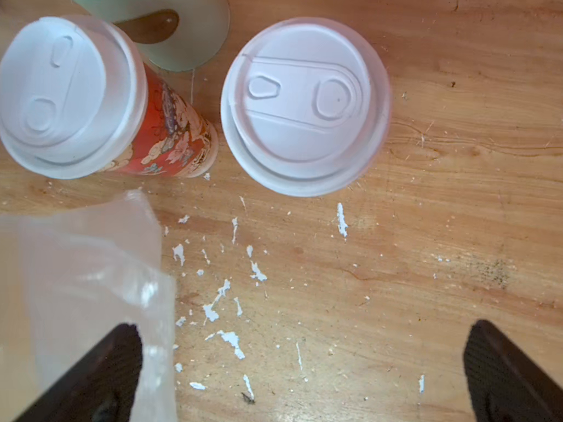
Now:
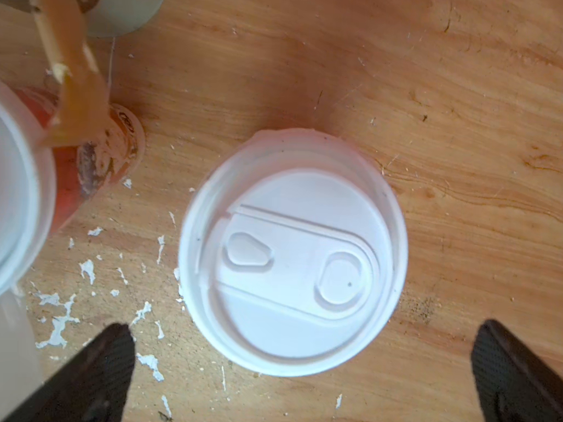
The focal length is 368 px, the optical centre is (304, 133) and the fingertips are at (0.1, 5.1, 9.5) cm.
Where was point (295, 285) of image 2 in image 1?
[298, 104]
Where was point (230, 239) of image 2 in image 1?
[251, 80]
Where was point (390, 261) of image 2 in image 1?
[369, 82]
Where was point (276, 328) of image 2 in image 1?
[287, 136]
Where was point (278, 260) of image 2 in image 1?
[284, 88]
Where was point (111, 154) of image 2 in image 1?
[188, 118]
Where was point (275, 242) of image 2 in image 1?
[281, 77]
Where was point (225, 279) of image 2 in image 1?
[249, 106]
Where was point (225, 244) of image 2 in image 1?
[248, 84]
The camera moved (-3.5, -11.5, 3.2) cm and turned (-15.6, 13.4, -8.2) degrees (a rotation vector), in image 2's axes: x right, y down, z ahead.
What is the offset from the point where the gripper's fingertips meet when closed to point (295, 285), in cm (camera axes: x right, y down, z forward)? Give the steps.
Match in image 1: (298, 104)
Lens distortion: small
Without the rotation = (298, 104) rotated by (15.6, -13.4, 8.2) degrees = (219, -12)
Disparity in y = -12 - 285 = -297 px
Pixels from centre = -12 - 133 = -145 px
Depth = (focal length × move down - pixels from centre × move ahead) / disparity = (368 × (-11.5) - (-145) × 3.2) / (-297) = (-4232 - (-464)) / (-297) = -3768 / (-297) = 12.7 cm
Right of the camera ≈ -0.3 cm
Down from the camera ≈ 4.9 cm
Offset = (right, down, depth) - fingertips = (-0.3, 4.9, 12.7) - (0.1, 5.1, 9.5) = (-0.4, -0.2, 3.2) cm
Between the fingers? no
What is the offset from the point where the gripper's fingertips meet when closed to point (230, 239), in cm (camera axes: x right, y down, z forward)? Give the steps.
Match in image 1: (251, 80)
Lens distortion: small
Without the rotation = (251, 80) rotated by (15.6, -13.4, 8.2) degrees = (167, -52)
Disparity in y = -52 - 239 = -291 px
Pixels from centre = -52 - 133 = -185 px
Depth = (focal length × move down - pixels from centre × move ahead) / disparity = (368 × (-11.5) - (-185) × 3.2) / (-291) = (-4232 - (-592)) / (-291) = -3640 / (-291) = 12.5 cm
Right of the camera ≈ -2.5 cm
Down from the camera ≈ 3.4 cm
Offset = (right, down, depth) - fingertips = (-2.5, 3.4, 12.5) - (0.1, 5.1, 9.5) = (-2.6, -1.7, 3.0) cm
Between the fingers? no
